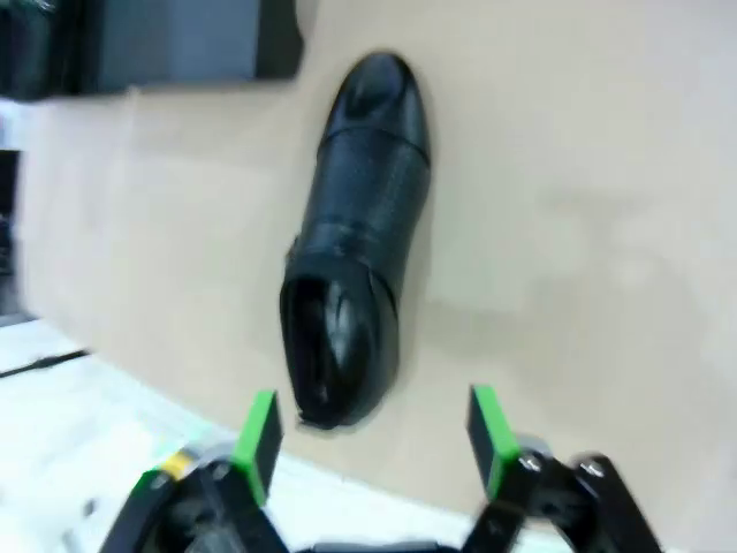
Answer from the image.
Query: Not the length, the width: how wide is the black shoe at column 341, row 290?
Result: 6.8 centimetres
